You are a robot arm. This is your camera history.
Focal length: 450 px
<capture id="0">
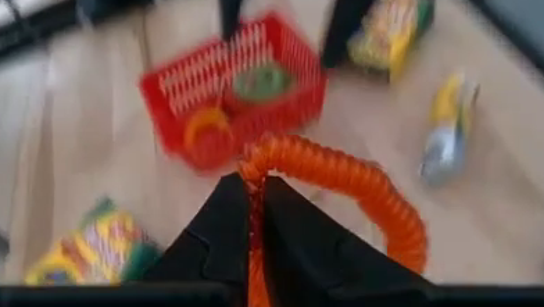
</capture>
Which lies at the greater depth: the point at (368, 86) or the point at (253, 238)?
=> the point at (368, 86)
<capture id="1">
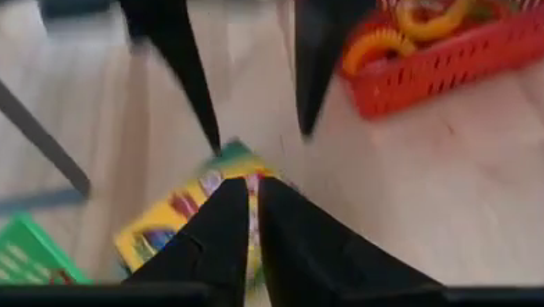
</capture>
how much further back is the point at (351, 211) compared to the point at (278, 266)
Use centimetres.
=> ~18 cm
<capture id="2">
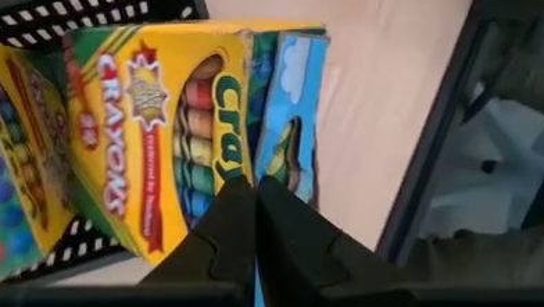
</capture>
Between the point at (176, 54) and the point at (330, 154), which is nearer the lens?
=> the point at (176, 54)
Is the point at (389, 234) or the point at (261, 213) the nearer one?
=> the point at (261, 213)
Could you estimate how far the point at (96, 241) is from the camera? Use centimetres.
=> ~18 cm
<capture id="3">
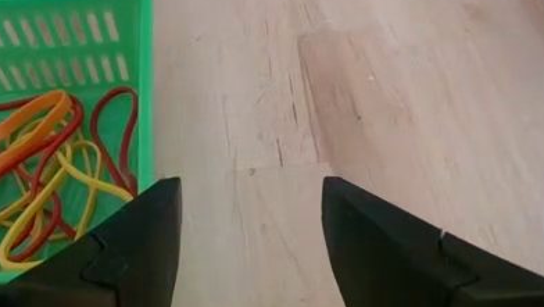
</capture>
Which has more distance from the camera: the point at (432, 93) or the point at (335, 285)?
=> the point at (432, 93)
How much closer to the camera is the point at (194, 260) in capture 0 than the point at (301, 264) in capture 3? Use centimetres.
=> 12 cm
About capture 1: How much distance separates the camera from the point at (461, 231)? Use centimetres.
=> ~25 cm
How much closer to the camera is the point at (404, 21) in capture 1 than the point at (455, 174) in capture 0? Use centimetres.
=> 6 cm
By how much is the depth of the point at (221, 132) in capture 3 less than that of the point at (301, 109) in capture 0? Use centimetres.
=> 19 cm
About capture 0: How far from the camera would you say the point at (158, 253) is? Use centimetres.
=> ~35 cm
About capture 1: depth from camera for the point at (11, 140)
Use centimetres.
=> ~37 cm
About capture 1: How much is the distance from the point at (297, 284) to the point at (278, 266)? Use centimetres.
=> ~1 cm
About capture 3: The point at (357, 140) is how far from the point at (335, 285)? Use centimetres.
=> ~7 cm
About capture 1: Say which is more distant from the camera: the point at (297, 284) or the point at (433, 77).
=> the point at (433, 77)
